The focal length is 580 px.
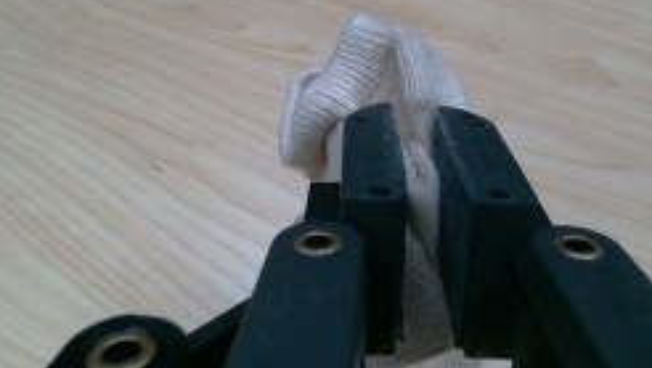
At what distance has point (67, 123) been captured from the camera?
0.306 meters

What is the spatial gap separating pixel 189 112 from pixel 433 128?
0.716ft

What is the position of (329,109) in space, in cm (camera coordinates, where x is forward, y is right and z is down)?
(12.4, 0.1, -1.6)

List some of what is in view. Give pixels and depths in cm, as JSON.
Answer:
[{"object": "cream sock", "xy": [377, 91], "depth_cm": 12.9}]

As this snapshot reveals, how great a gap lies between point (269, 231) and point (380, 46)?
131 millimetres

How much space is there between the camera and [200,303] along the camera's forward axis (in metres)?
0.229

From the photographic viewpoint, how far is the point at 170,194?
0.878 ft

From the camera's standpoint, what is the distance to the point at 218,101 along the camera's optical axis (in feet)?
1.018

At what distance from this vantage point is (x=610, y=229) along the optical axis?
0.237 metres

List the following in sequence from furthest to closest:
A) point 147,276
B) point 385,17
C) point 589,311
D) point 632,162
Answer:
point 385,17
point 632,162
point 147,276
point 589,311

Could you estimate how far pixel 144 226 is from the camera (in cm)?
25.6

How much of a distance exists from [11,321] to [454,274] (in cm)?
20.3

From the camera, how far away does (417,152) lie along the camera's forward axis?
109mm

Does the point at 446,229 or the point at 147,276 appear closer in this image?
the point at 446,229

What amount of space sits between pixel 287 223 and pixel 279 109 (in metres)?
0.077

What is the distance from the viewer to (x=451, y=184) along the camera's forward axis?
8.7 centimetres

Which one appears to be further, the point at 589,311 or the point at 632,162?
the point at 632,162

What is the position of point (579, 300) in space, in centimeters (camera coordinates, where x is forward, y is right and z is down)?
(6.1, 2.7, 1.3)
